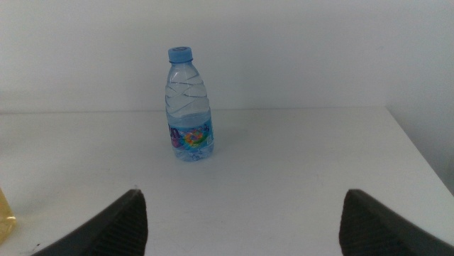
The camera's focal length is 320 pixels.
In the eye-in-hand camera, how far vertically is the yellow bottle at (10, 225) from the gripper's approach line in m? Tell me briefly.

0.162 m down relative to the gripper axis.

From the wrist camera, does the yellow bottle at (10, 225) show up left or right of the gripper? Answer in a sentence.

I'm going with left.

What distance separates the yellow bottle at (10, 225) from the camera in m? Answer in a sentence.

I'd estimate 0.376 m.

